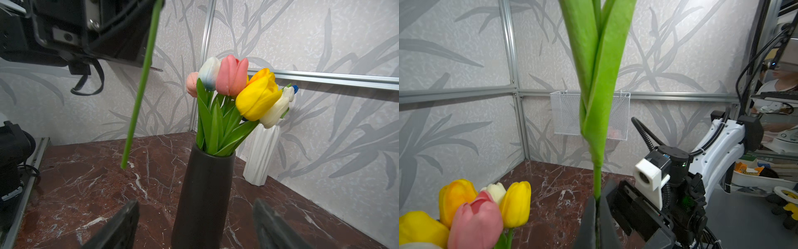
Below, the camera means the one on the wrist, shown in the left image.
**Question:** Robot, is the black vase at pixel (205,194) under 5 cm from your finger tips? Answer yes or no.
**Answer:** No

